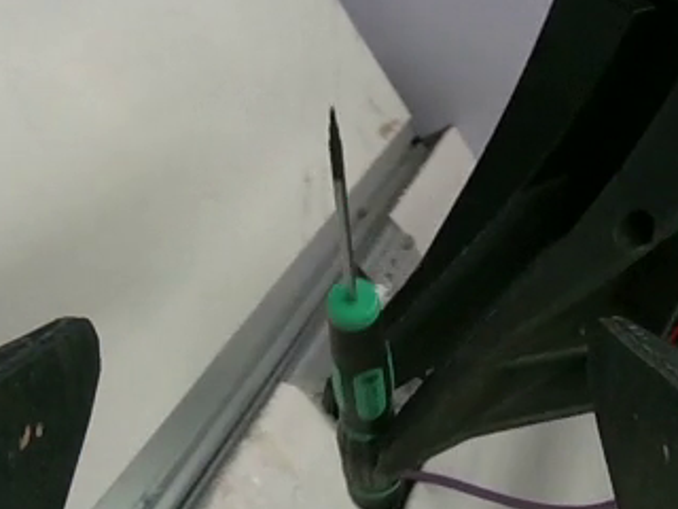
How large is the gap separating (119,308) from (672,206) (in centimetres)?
29.8

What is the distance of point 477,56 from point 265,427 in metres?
0.434

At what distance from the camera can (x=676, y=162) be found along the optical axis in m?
0.177

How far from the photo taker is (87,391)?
15.1 centimetres

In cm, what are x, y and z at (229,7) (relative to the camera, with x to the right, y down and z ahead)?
(-7.7, -17.6, 59.2)

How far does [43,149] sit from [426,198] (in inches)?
14.17

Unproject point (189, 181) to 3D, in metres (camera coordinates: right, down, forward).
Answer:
(-0.087, -0.043, 0.487)

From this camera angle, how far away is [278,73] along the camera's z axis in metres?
0.607

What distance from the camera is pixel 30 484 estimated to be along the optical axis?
0.409 ft

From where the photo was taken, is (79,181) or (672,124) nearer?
(672,124)

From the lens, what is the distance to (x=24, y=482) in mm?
122

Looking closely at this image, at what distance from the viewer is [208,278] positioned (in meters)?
0.470

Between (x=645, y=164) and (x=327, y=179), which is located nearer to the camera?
(x=645, y=164)

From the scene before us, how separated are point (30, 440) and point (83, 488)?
0.254 meters

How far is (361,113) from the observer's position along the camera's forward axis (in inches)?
26.99

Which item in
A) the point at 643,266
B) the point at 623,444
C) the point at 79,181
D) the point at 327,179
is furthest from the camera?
the point at 327,179

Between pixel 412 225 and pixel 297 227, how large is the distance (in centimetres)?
13.4

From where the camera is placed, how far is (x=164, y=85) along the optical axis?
0.502m

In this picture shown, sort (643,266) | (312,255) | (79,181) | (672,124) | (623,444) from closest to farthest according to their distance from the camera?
(623,444), (672,124), (643,266), (79,181), (312,255)

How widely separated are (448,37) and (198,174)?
1.128 ft

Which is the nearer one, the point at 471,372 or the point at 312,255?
the point at 471,372

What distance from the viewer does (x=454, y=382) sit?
190mm

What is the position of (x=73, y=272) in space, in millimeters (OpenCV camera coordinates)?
(-126, 8, 398)
